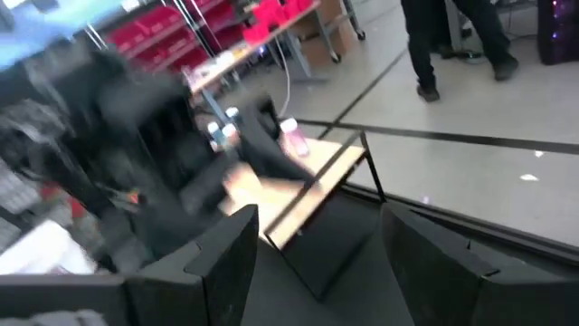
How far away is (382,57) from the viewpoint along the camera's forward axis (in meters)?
3.13

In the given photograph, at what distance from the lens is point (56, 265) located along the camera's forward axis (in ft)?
6.43

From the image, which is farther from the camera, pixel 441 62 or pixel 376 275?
pixel 441 62

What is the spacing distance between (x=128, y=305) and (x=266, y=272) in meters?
0.53

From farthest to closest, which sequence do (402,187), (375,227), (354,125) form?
(354,125) > (402,187) > (375,227)

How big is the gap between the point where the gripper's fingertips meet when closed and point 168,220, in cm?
11.5

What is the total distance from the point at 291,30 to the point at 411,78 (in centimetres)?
159.2

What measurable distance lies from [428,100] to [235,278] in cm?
240.9

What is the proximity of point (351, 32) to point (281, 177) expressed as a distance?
12.889 ft

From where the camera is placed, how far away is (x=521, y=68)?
6.430ft

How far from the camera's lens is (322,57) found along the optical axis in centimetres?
362.6

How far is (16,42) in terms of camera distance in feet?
11.53

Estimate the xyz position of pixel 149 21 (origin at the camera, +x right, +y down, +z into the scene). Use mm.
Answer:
(-1923, -1948, 3942)

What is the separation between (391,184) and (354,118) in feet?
3.02

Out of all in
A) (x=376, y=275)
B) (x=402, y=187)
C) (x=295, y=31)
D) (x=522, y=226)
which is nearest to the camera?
(x=376, y=275)

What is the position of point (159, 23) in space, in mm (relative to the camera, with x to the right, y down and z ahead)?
(-1819, -1957, 4014)

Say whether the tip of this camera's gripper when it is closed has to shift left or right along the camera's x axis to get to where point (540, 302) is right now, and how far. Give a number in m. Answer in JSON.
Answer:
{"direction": "right", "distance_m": 0.028}

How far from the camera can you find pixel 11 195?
202.8cm

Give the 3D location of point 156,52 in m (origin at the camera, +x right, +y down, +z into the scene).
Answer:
(-1.875, -1.559, 4.061)

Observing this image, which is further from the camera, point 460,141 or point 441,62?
point 441,62

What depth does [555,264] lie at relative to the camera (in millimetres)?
340

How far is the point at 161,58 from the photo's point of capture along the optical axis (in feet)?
13.48

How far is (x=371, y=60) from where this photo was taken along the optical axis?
3206 millimetres

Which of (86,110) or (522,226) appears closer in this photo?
(86,110)

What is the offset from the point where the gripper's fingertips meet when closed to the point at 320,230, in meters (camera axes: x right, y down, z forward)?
(0.046, 0.106, 0.443)

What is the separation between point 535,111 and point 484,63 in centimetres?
73.8

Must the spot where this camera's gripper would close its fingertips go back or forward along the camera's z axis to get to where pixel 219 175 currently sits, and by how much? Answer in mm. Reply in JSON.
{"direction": "forward", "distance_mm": 125}
